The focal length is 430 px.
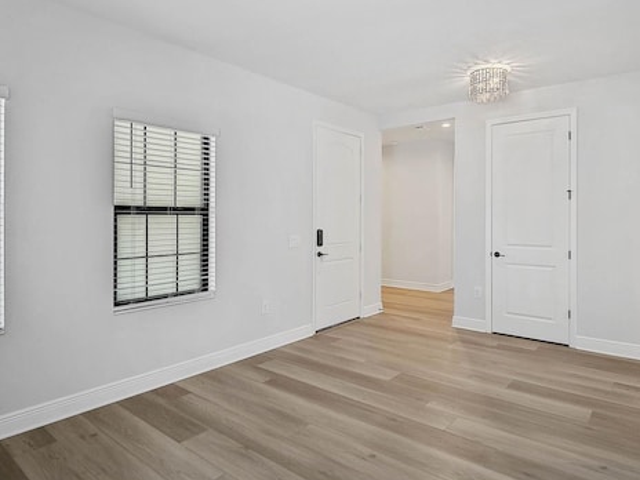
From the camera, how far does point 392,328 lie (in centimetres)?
492

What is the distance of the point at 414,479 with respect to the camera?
212 centimetres

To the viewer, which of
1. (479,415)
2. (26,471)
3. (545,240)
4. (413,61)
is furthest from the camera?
(545,240)

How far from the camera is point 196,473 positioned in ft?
7.33

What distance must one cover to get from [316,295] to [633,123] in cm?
347

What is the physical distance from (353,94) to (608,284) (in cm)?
314

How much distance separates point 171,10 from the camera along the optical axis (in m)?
2.79

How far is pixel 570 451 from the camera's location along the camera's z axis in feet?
7.61

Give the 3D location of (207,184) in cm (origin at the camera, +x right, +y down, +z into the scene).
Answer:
(-92, -47, 362)

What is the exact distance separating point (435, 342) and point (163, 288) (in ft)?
8.66

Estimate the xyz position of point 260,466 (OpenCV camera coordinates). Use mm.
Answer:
(-301, 1156, 2275)

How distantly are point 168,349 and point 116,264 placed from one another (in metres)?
0.79

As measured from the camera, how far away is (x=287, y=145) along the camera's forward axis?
433cm

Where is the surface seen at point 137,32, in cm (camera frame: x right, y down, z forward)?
(-130, -149, 311)

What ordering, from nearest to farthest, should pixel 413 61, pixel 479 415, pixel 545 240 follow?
pixel 479 415, pixel 413 61, pixel 545 240

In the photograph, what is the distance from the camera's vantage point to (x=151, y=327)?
3307 millimetres

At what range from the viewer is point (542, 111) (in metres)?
4.22

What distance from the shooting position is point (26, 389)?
2.70 m

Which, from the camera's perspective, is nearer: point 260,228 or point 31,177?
point 31,177

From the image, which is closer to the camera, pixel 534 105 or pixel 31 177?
pixel 31 177

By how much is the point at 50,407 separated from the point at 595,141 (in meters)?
4.84

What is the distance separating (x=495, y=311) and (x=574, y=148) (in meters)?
1.86

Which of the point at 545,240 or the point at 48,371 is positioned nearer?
the point at 48,371
